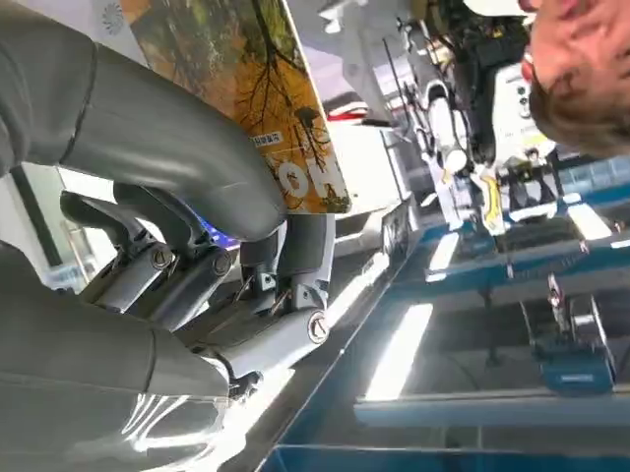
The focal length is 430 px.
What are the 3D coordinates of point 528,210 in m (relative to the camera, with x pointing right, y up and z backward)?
(0.901, 0.106, -1.858)

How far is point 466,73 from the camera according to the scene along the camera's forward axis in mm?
1821

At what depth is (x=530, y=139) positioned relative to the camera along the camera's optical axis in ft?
5.802

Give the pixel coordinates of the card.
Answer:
[264, 93]

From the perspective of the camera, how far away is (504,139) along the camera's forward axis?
1.788 m

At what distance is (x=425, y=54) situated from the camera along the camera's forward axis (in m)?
1.823

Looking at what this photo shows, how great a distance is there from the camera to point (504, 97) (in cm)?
174.1

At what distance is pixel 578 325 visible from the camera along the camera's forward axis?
188.3 centimetres

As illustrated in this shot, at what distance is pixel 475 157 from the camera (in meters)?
1.863

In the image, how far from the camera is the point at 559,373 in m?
1.956

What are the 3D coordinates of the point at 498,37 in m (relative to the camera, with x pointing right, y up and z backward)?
(0.727, 0.789, -1.734)
